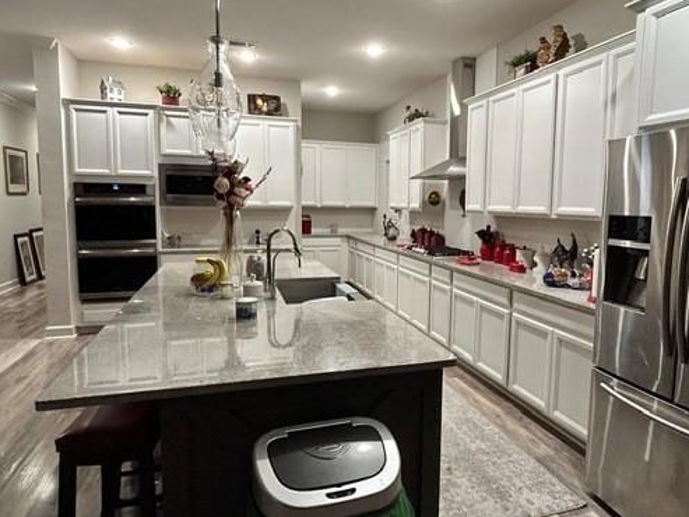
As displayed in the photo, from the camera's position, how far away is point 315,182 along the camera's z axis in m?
6.97

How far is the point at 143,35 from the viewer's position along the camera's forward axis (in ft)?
13.8

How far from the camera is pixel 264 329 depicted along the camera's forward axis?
6.48 ft

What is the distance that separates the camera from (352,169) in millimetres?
7097

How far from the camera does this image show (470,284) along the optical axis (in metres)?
3.60

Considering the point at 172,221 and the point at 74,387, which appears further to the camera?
the point at 172,221

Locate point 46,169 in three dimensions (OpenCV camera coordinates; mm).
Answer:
(-2876, -870, 4711)

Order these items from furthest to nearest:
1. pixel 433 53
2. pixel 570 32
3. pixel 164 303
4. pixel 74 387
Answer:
pixel 433 53, pixel 570 32, pixel 164 303, pixel 74 387

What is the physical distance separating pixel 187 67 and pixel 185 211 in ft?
5.26

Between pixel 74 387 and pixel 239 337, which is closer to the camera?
pixel 74 387

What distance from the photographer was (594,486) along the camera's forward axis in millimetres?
2187

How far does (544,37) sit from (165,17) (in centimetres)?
303

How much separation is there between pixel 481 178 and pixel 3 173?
269 inches

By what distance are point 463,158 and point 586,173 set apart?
5.91ft

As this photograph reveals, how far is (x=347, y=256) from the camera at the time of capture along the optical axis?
7.05m

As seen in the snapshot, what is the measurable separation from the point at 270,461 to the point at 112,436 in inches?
25.6

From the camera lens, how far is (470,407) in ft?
10.6

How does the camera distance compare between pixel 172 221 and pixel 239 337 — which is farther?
pixel 172 221

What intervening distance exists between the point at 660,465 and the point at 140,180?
497 centimetres

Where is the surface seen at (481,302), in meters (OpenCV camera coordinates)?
(1.04, 0.33, 3.44)

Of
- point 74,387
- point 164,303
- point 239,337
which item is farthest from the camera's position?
point 164,303

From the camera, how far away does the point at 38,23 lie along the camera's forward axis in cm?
397

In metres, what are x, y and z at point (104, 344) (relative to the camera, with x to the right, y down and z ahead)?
(-0.87, 0.31, 1.77)
